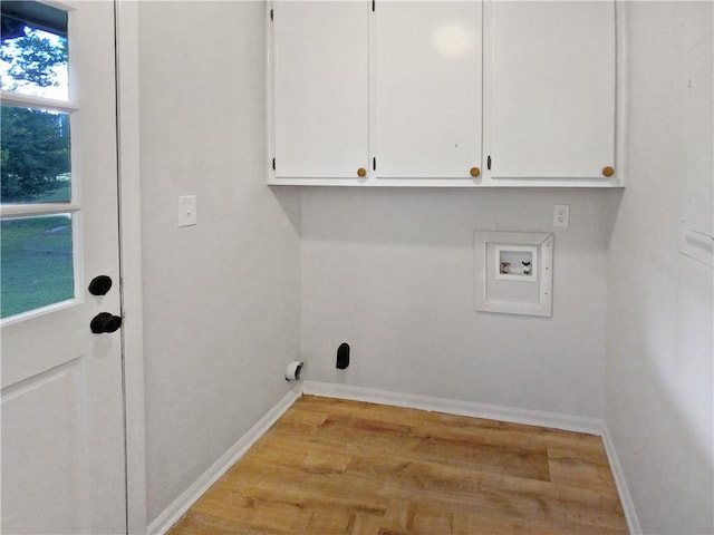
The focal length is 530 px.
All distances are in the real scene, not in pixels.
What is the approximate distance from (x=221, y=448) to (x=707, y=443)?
1.79 metres

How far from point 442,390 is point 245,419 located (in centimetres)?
104

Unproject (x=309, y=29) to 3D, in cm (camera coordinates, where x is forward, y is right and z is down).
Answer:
(245, -22, -110)

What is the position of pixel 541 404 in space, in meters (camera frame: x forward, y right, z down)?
(2.69, 0.94, 0.69)

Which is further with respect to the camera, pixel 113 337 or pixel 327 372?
pixel 327 372

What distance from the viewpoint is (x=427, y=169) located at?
2.37 m

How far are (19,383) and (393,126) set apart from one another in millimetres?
1734

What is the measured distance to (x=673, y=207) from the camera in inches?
58.2

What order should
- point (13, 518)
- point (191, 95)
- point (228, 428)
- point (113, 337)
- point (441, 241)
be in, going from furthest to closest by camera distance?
point (441, 241), point (228, 428), point (191, 95), point (113, 337), point (13, 518)

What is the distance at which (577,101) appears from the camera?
7.06 feet

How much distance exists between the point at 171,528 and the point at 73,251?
109 cm

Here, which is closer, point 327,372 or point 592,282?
point 592,282

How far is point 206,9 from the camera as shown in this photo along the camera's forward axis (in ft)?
6.64

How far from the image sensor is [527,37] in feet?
7.16

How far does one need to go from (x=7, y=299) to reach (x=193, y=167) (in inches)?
34.3

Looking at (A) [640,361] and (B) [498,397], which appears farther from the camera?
(B) [498,397]

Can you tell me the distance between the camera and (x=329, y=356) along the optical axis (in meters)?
3.02

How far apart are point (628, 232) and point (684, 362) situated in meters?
0.83

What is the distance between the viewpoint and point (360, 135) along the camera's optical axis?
8.01 ft

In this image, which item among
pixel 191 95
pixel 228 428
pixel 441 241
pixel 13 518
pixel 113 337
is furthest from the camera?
pixel 441 241

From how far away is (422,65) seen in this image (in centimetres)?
232

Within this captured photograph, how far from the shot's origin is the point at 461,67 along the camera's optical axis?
7.46 feet

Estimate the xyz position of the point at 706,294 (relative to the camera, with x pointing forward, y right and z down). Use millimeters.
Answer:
(1202, 792, 62)
